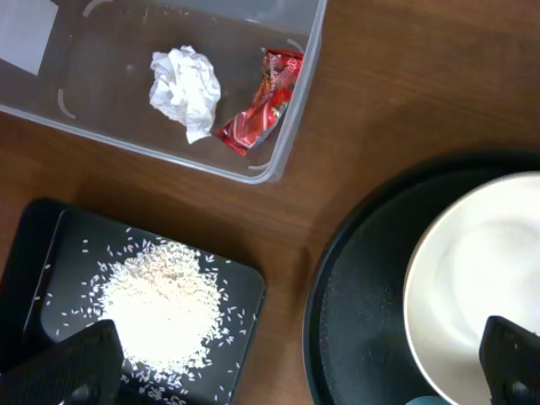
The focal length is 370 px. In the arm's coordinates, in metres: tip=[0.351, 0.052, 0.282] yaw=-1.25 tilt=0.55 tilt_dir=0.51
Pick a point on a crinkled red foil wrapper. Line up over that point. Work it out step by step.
Crinkled red foil wrapper: pixel (243, 133)
Going straight down, the gripper lands at: (335, 263)
Error right in the image: about -0.091 m
Error up in the image: about 0.128 m
Image right, in the arm's axes = (cos(yaw), sin(yaw)) = (cos(-1.25), sin(-1.25)) = (0.315, -0.949)
Image up, in the arm's axes = (-sin(yaw), cos(yaw)) = (0.949, 0.315)
Move = error right * image right + error up * image up = -0.091 * (0.315, -0.949) + 0.128 * (0.949, 0.315) = (0.093, 0.127) m
Target = tip + move = (0.351, 0.052) + (0.093, 0.127) = (0.444, 0.179) m
Distance to move = sqrt(0.093^2 + 0.127^2) = 0.157 m
Lined up before the move (within 0.02 m)? 0.157 >= 0.02, so no
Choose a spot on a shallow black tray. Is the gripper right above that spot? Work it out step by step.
Shallow black tray: pixel (365, 378)
Going straight down, the gripper lands at: (335, 263)
Error right in the image: about 0.030 m
Error up in the image: about -0.114 m
Image right, in the arm's axes = (cos(yaw), sin(yaw)) = (cos(-1.25), sin(-1.25)) = (0.315, -0.949)
Image up, in the arm's axes = (-sin(yaw), cos(yaw)) = (0.949, 0.315)
Move = error right * image right + error up * image up = 0.030 * (0.315, -0.949) + (-0.114) * (0.949, 0.315) = (-0.099, -0.064) m
Target = tip + move = (0.351, 0.052) + (-0.099, -0.064) = (0.252, -0.012) m
Distance to move = sqrt((-0.099)^2 + (-0.064)^2) = 0.118 m
Lined up (within 0.02 m)? 0.118 >= 0.02, so no
